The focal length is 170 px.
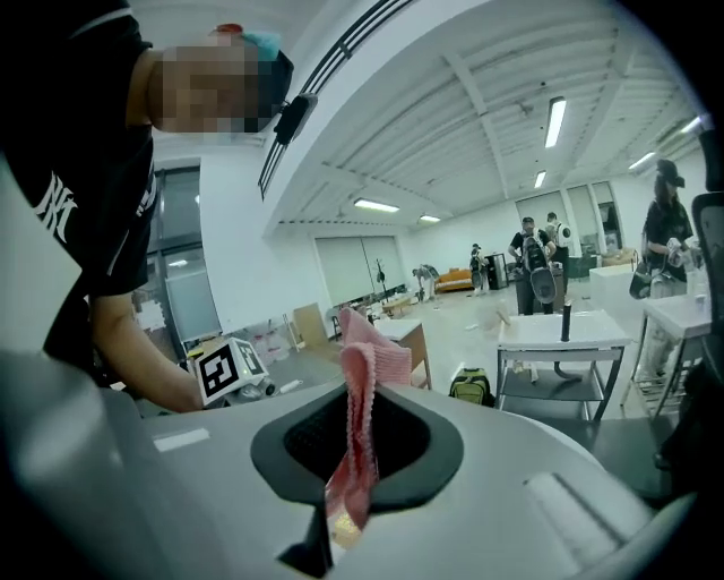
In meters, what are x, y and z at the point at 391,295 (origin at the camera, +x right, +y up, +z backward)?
(1.013, -0.051, -5.717)

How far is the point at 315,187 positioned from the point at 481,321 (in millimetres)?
3829

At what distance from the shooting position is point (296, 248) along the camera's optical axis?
3629 mm

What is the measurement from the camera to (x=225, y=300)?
254.3 centimetres

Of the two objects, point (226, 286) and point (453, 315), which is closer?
point (226, 286)

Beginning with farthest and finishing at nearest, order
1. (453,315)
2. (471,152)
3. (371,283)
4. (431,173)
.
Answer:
(371,283) → (453,315) → (431,173) → (471,152)

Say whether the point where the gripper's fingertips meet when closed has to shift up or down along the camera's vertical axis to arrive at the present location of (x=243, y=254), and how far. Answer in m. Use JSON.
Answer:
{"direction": "up", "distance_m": 0.798}

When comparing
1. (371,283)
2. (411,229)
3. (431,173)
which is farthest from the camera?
(411,229)

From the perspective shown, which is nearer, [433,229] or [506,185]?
[506,185]

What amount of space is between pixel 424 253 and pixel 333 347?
479.3cm

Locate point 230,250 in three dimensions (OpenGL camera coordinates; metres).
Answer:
(-2.428, 0.787, -2.647)

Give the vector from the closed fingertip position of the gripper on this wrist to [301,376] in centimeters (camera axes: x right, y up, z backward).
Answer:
(-77.3, -101.7, -190.6)

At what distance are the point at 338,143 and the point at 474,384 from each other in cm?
282.9

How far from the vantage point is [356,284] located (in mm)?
4873

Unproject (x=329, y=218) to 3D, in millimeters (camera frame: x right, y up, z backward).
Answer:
(-790, 1850, -3946)

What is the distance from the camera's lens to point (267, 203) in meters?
2.55

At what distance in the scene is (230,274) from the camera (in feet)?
8.65

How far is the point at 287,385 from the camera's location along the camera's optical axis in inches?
71.30

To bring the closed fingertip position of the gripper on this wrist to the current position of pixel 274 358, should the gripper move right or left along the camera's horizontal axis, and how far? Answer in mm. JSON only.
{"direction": "left", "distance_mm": 1465}

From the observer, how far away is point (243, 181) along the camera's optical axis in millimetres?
2725

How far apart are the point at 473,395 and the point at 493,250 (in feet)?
17.53

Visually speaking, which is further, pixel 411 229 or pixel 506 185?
pixel 411 229

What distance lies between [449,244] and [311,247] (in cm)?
458.8

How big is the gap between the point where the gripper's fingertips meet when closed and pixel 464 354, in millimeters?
2533

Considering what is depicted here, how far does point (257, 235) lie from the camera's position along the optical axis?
3.00 m

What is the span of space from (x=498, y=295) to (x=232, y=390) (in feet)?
17.94

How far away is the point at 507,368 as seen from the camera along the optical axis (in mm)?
947
